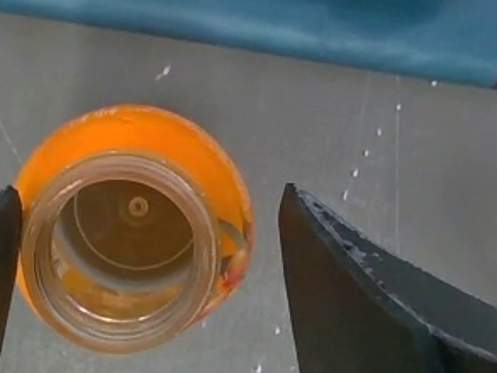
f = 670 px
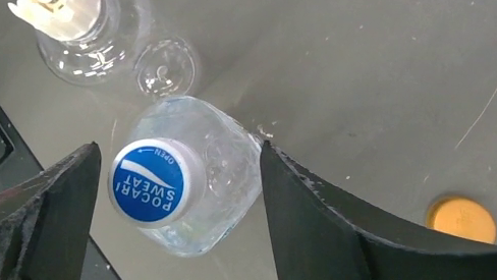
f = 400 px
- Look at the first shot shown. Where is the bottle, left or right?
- left
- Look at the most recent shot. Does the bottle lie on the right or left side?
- left
